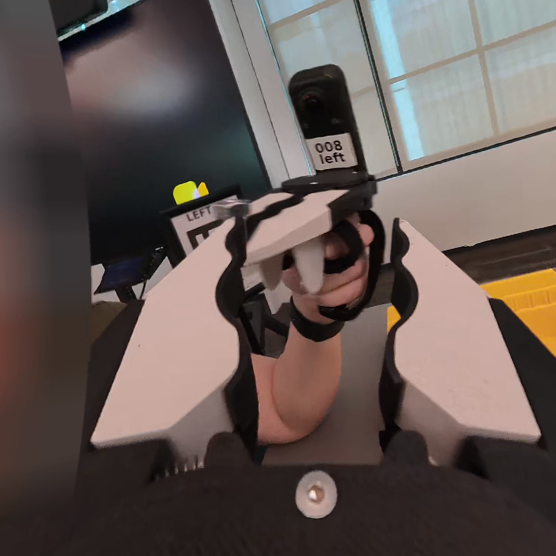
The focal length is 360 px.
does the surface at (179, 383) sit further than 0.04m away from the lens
Yes.
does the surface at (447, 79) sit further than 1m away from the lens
Yes.
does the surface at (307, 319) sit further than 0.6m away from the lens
No.
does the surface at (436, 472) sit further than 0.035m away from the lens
Yes.
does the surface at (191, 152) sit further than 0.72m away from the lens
Yes.
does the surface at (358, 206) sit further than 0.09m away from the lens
Yes.
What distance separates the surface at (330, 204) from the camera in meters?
I'd estimate 0.210m.
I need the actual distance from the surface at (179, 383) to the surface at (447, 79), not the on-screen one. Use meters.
I get 3.093m.
